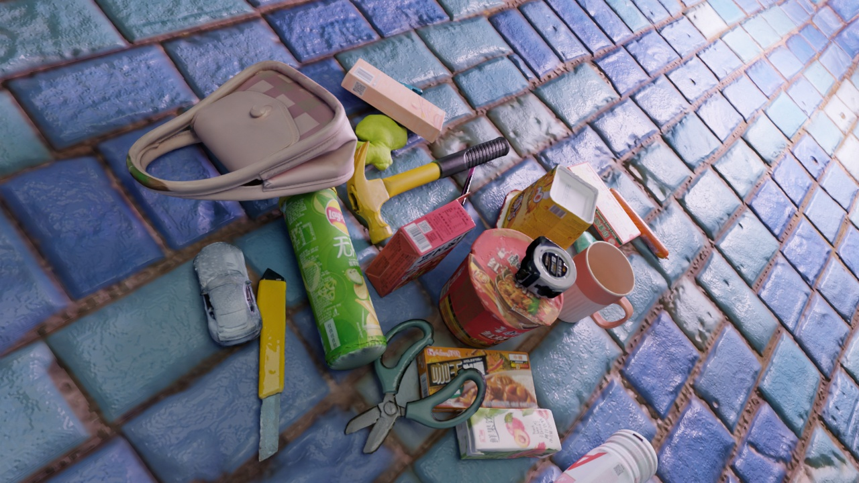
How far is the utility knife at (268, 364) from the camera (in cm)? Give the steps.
Edges: (271, 269), (268, 457)
Actual size across the line of sight ≈ 20.2 cm
Size in the image = √((271 − 268)² + (457 − 269)²) = 188 px
Focal length ≈ 620 px
Distance = focal length × actual size / size in the image = 620 × 20.2 / 188 = 66.6 cm
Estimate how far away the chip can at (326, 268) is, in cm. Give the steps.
Edges: (308, 192), (360, 366)
Actual size across the line of sight ≈ 21.1 cm
Size in the image = √((360 − 308)² + (366 − 192)²) = 182 px
Distance = focal length × actual size / size in the image = 620 × 21.1 / 182 = 71.9 cm
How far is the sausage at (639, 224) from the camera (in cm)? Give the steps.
Edges: (610, 188), (665, 258)
Actual size across the line of sight ≈ 15.5 cm
Size in the image = √((665 − 610)² + (258 − 188)²) = 89 px
Distance = focal length × actual size / size in the image = 620 × 15.5 / 89 = 108.0 cm
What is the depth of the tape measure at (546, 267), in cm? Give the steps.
Edges: (526, 248), (574, 282)
Actual size across the line of sight ≈ 7.2 cm
Size in the image = √((574 − 526)² + (282 − 248)²) = 59 px
Distance = focal length × actual size / size in the image = 620 × 7.2 / 59 = 75.7 cm
